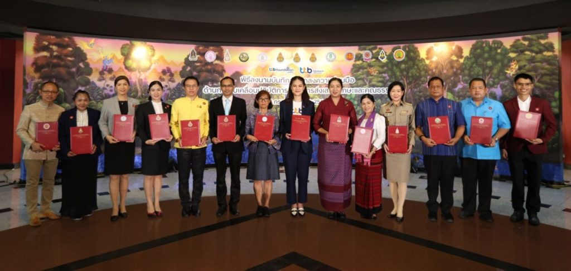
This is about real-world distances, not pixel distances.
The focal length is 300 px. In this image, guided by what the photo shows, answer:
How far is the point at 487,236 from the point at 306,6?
4.43 m

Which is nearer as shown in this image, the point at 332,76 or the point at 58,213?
the point at 58,213

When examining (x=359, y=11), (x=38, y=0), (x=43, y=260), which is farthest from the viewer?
(x=359, y=11)

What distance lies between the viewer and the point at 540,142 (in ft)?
10.6

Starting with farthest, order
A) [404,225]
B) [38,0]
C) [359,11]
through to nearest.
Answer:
[359,11], [38,0], [404,225]

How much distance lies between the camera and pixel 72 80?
6.00 metres

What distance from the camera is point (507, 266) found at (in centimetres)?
235

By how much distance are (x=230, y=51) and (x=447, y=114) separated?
5.18 m

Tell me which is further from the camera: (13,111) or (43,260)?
(13,111)

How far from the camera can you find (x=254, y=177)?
11.4 feet

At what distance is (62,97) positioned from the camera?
5930 mm

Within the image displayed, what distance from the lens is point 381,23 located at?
17.8 ft

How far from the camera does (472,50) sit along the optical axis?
243 inches

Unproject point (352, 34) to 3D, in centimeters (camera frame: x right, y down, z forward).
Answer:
(139, -209, 618)

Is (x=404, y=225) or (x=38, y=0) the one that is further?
(x=38, y=0)

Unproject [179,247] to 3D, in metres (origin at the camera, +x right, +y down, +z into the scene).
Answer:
(-0.97, 1.02, 2.71)

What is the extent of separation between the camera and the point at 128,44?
21.0 feet

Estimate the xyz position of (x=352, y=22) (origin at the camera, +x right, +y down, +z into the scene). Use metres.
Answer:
(1.20, -2.05, 5.36)

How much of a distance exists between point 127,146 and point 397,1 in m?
4.79

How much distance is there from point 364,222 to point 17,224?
3.88 m

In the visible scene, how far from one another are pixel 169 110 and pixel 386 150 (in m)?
2.55

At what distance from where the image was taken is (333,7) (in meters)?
5.36

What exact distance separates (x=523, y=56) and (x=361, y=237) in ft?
17.5
